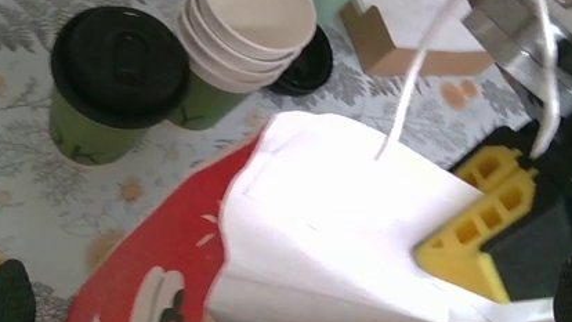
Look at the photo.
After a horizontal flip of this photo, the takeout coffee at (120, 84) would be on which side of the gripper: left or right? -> Right.
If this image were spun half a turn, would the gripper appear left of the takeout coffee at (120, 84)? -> Yes.
